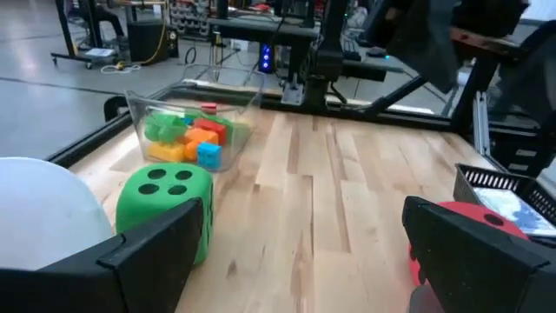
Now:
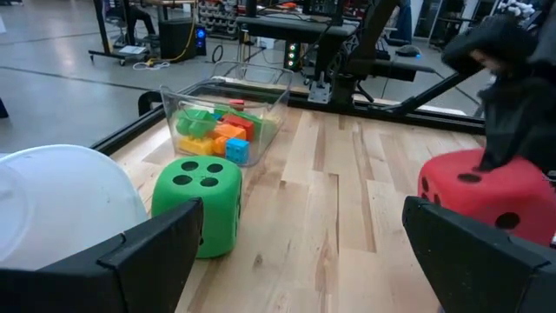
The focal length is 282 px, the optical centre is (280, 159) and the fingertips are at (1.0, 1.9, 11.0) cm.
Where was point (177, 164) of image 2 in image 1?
[143, 173]
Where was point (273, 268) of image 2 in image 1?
[247, 274]
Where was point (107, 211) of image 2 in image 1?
[70, 225]
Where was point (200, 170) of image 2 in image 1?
[167, 178]
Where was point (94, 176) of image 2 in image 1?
[54, 188]
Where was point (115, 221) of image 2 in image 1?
[77, 236]
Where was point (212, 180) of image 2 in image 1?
[180, 188]
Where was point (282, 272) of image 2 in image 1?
[257, 278]
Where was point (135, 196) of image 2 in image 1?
[98, 208]
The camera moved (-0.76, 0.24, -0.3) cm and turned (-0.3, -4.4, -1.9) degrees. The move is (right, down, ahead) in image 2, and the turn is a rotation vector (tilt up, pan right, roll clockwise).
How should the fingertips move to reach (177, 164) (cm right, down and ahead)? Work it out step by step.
In image 1: (143, 173)
Lens distortion: small
Corrected for the turn = (143, 173) rotated by (0.3, 4.4, 1.9) degrees = (169, 167)
Disparity in x = 169 − 177 = -8 px, too small to triangulate
Depth ≈ 29.0 cm
Right of the camera = (x − centre x) × depth / focal length = (177 − 280) × 29.0 / 282 = -10.6 cm
Down from the camera = (y − centre y) × depth / focal length = (164 − 159) × 29.0 / 282 = 0.5 cm
From the fingertips = (right, down, depth) − fingertips = (-10.6, 0.5, 29.0) − (1.0, 1.9, 11.0) = (-11.6, -1.4, 18.0) cm
Between the fingers? no
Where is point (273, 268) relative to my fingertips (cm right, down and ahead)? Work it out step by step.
In image 1: (247, 274)
Lens distortion: small
Corrected for the turn = (247, 274) rotated by (0.3, 4.4, 1.9) degrees = (265, 271)
Disparity in x = 265 − 273 = -8 px, too small to triangulate
Depth ≈ 28.7 cm
Right of the camera = (x − centre x) × depth / focal length = (273 − 280) × 28.7 / 282 = -0.7 cm
Down from the camera = (y − centre y) × depth / focal length = (268 − 159) × 28.7 / 282 = 11.1 cm
From the fingertips = (right, down, depth) − fingertips = (-0.7, 11.1, 28.7) − (1.0, 1.9, 11.0) = (-1.7, 9.2, 17.7) cm
Between the fingers? no
